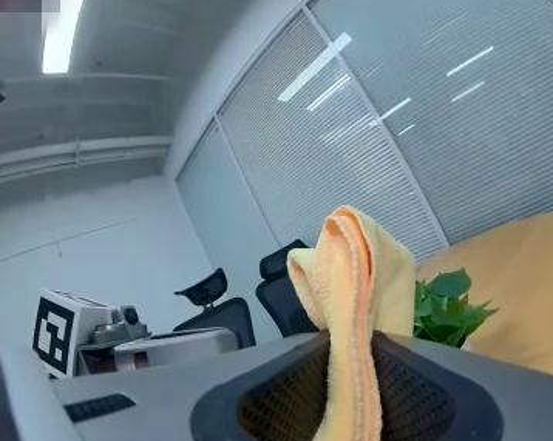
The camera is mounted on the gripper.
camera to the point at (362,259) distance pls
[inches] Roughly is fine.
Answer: 4
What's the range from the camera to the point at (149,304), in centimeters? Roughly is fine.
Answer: 224
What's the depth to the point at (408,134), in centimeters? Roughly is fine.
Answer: 96
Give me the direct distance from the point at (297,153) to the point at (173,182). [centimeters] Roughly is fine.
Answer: 187
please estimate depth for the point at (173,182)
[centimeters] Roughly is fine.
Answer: 277
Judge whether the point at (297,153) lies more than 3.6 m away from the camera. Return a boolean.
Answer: False
